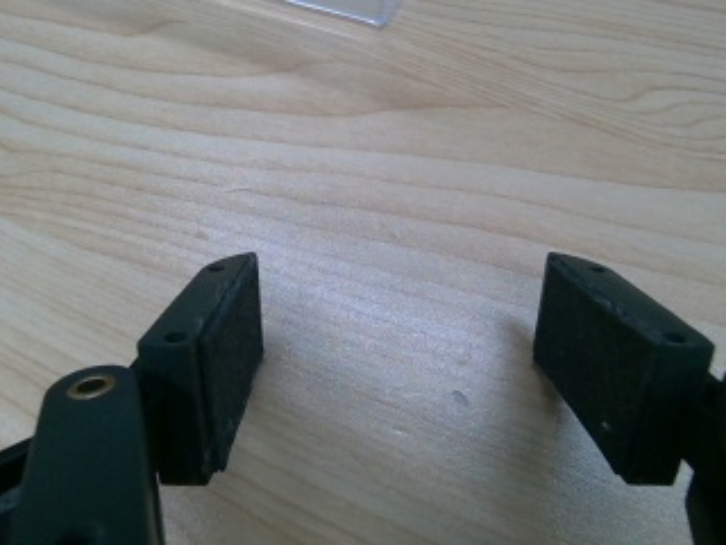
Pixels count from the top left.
[request] Which lies at a shorter distance from the camera: point [552, 312] or point [316, 230]?
[reply] point [552, 312]
[request] Which lies at a shorter distance from the camera: point [366, 198] or point [293, 468]?
[reply] point [293, 468]
[request] Which lies at a shorter distance from the camera: point [66, 225] or point [595, 432]?
[reply] point [595, 432]
[request] Compute the norm of the vector from point [595, 432] to point [296, 239]. Report lengths in inches. Roughly is fine.
[reply] 3
[request] What distance is there between point [552, 312] and point [66, 225]? Report lengths in inches. Roughly is fine.
[reply] 5
